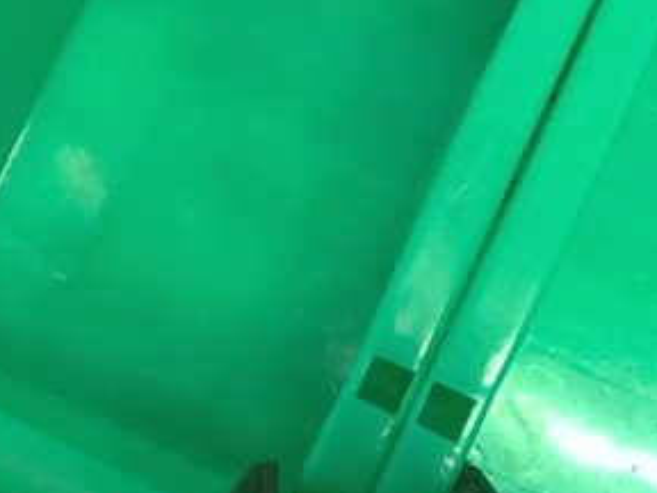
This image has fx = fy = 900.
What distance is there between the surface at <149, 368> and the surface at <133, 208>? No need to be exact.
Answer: 4 cm
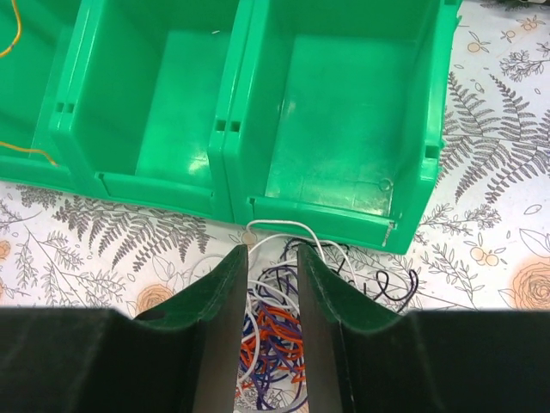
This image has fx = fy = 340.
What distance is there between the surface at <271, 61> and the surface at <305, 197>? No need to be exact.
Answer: 10 cm
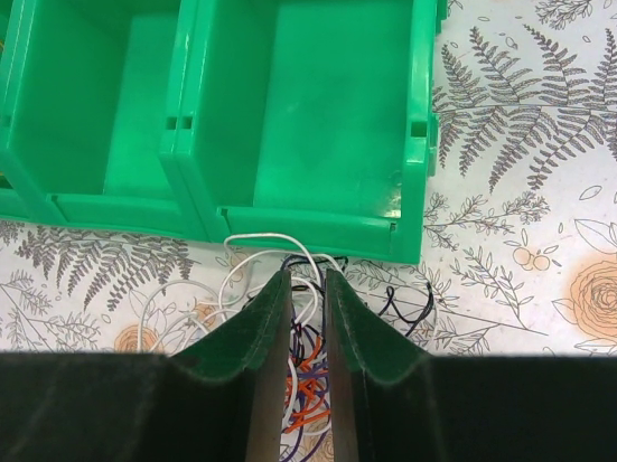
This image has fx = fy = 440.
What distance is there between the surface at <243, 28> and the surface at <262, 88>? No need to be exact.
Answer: 4 cm
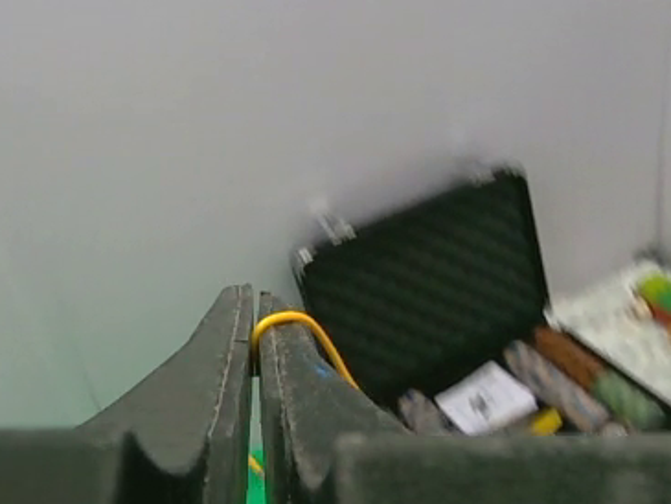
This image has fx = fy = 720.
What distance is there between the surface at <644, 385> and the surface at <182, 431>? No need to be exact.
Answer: 83 cm
